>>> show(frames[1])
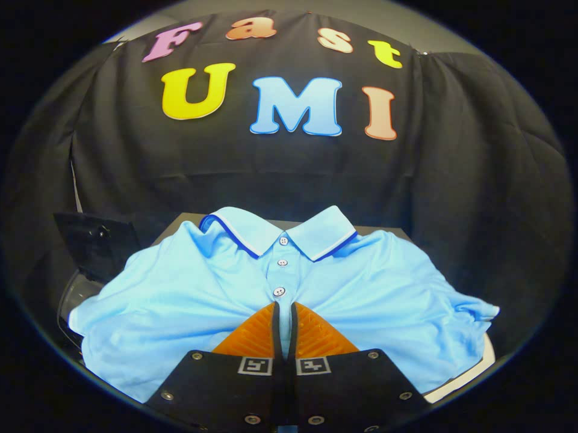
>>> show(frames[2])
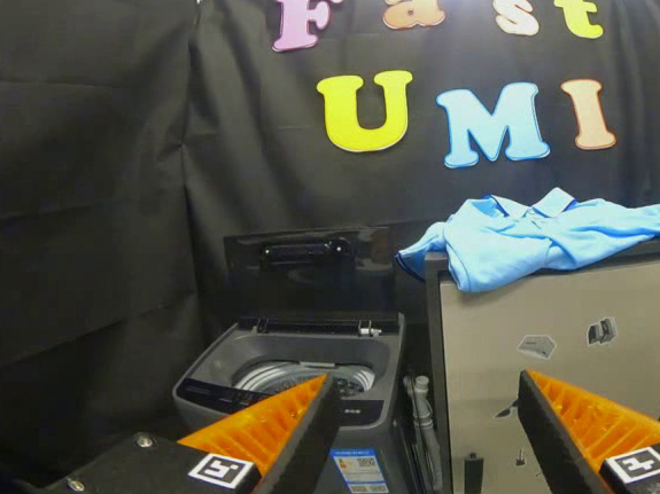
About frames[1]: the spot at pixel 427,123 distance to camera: 0.659 metres.
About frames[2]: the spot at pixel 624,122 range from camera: 0.963 metres.
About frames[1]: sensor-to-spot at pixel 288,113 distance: 0.667 metres.
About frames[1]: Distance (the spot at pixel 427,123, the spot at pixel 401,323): 0.987 metres.
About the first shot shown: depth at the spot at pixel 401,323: 0.130 metres.
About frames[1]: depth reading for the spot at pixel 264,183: 0.772 metres.
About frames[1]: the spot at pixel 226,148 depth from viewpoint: 0.698 metres.
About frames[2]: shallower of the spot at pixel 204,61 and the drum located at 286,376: The drum located at 286,376.
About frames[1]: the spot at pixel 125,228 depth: 0.704 metres.
